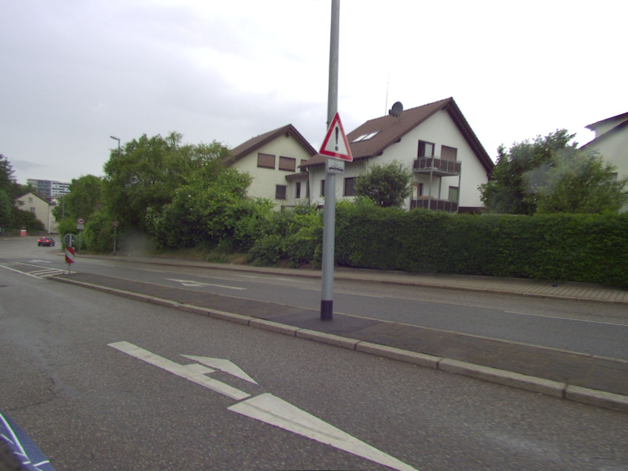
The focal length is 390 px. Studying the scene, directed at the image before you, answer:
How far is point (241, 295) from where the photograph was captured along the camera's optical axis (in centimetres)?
1020

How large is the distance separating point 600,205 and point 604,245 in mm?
2655

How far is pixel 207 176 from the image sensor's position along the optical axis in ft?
90.7

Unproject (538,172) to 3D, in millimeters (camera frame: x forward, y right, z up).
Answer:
(20027, 11573, 3171)

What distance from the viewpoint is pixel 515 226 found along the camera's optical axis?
1292cm

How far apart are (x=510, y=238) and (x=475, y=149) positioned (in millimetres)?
21449

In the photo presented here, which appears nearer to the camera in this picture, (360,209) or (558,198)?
(558,198)

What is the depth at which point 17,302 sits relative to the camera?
913 cm

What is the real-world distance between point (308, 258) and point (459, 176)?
15.7 meters

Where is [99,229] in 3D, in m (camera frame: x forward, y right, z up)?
(38.36, -20.85, 0.53)

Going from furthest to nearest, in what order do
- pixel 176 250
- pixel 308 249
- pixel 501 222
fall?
1. pixel 176 250
2. pixel 308 249
3. pixel 501 222

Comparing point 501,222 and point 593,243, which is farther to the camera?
point 501,222

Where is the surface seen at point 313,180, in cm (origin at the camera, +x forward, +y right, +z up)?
(3389, -6, 461)

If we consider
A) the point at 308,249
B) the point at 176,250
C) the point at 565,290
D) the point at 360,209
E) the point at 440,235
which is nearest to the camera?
the point at 565,290

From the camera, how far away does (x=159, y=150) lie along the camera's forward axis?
108ft

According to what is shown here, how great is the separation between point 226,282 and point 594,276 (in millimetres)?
11654

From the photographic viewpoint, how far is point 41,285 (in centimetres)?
1277

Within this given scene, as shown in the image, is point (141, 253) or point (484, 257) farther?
point (141, 253)

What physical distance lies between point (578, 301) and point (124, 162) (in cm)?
3208

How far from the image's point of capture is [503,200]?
72.7 ft

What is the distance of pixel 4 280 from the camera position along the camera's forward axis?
14.6 meters

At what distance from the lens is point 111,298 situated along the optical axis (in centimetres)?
977

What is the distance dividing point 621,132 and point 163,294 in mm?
24168
